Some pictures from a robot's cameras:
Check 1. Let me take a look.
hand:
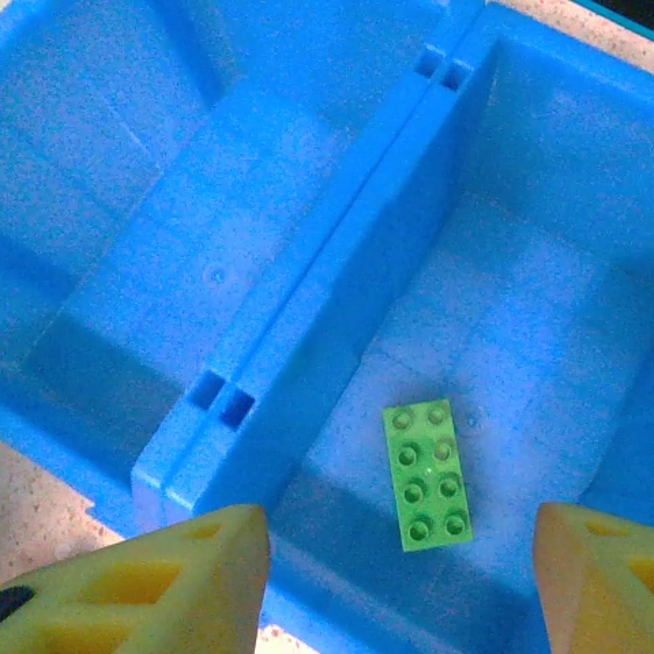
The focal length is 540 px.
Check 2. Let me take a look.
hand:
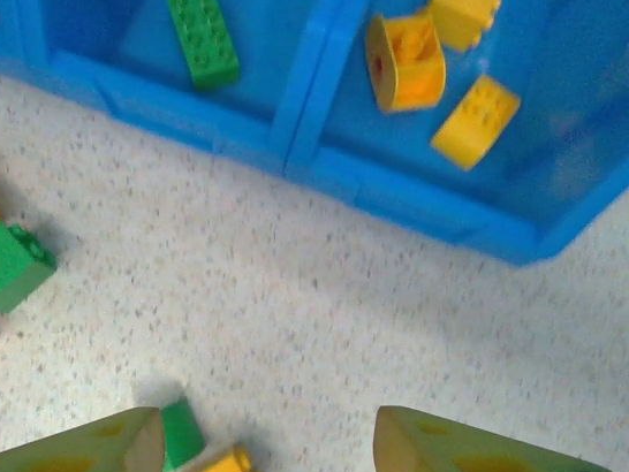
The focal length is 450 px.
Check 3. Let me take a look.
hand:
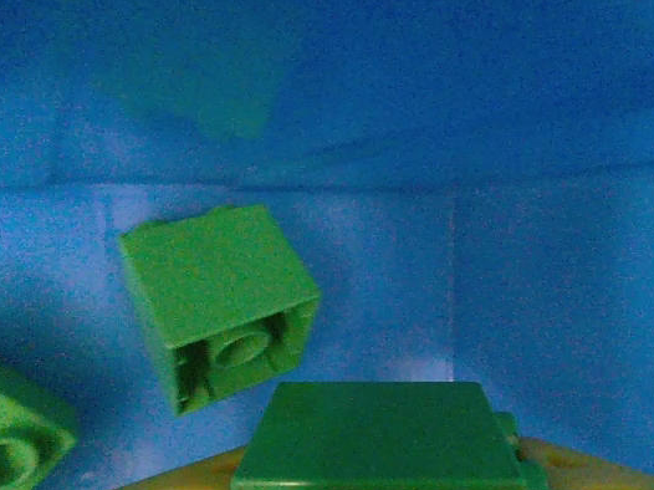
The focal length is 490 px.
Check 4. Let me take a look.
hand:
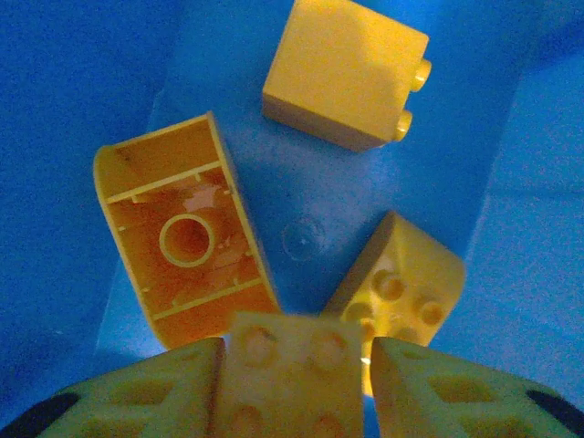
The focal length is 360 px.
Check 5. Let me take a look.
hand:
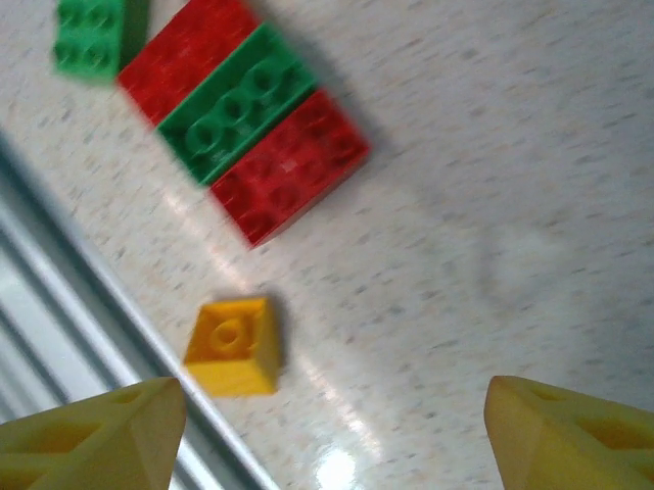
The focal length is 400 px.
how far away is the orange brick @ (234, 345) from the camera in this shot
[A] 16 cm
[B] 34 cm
[A]
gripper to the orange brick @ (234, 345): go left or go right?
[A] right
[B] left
[B]
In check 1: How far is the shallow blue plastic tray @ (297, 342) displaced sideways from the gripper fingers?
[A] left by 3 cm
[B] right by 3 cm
[A]
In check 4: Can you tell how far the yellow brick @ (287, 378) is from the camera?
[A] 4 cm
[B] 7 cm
[B]
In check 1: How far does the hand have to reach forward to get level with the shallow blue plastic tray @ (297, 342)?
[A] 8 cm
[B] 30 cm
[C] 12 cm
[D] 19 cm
[A]
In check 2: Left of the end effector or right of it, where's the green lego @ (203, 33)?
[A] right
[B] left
[B]
